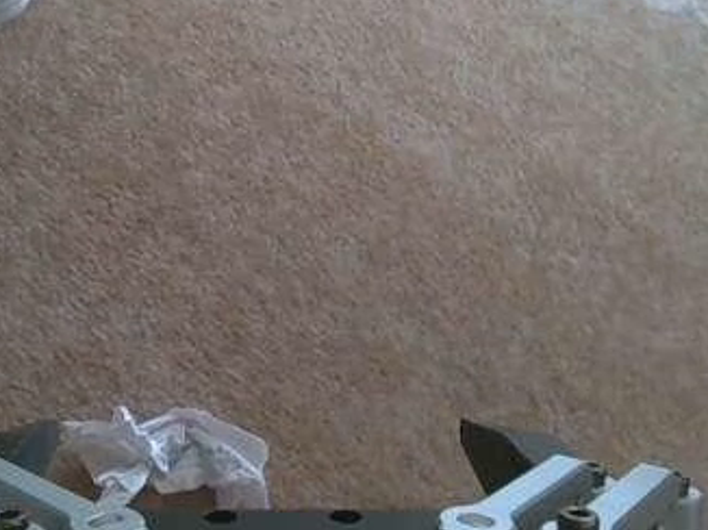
depth reading for the spot at (268, 155)	0.358 m
nearer the camera, the spot at (392, 374) or the small crumpled white wrapper seen at (170, 448)	The small crumpled white wrapper seen at (170, 448)
the spot at (676, 370) camera depth	0.394 m
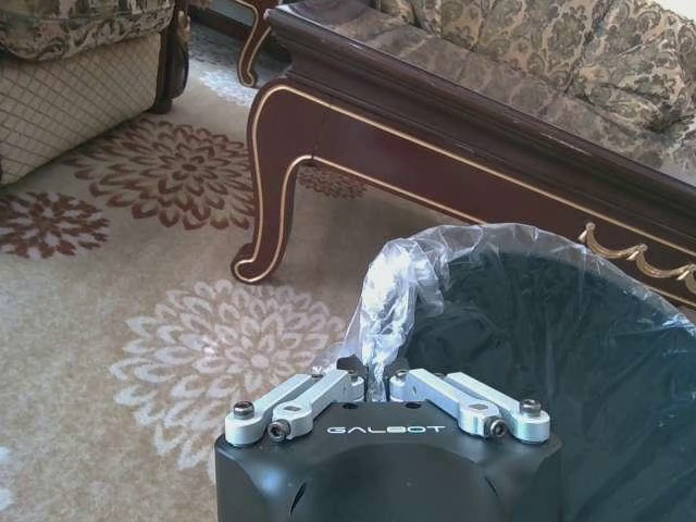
depth reading for the spot at (170, 104)	1.315 m
nearer the camera, the spot at (250, 42) or the spot at (301, 119)	The spot at (301, 119)
the spot at (258, 163) camera depth	0.725 m
